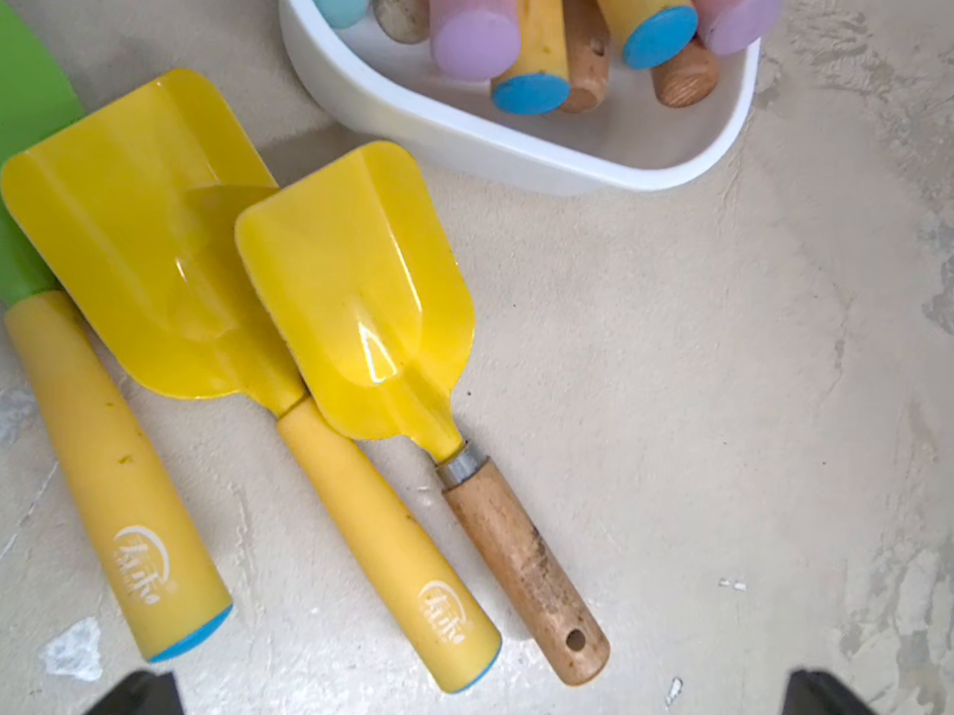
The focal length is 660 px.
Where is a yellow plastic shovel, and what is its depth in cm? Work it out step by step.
Location: (130, 194)
Edge pixels: (90, 116), (465, 687)
Apparent size = √((465 − 90)² + (687 − 116)²) = 683 px
True size ≈ 19.6 cm
Distance from the camera = focal length × true size / apparent size = 660 × 19.6 / 683 = 18.9 cm
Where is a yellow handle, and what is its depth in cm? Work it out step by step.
Location: (175, 602)
Edge pixels: (36, 295), (195, 645)
Apparent size = √((195 − 36)² + (645 − 295)²) = 384 px
True size ≈ 10.2 cm
Distance from the camera = focal length × true size / apparent size = 660 × 10.2 / 384 = 17.5 cm
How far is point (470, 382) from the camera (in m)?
0.252
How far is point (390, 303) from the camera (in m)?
0.221
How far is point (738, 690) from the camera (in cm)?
29.3
